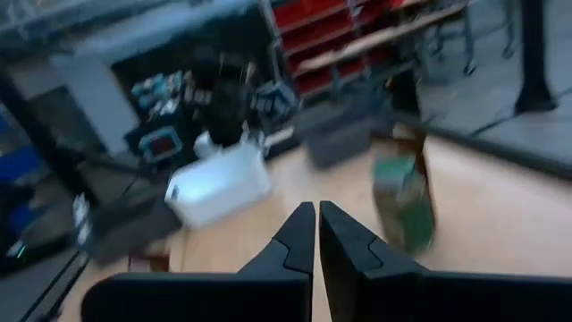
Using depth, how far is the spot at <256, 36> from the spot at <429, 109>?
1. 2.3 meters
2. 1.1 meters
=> 1
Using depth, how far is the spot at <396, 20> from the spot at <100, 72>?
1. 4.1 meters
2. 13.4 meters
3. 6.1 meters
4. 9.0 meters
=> 1
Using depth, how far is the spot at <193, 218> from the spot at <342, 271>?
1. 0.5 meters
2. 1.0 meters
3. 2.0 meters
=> 1
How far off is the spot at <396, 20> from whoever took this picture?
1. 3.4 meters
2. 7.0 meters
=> 1
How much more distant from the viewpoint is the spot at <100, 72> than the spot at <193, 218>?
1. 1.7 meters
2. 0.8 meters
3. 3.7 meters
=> 3
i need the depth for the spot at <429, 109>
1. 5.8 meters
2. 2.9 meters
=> 2
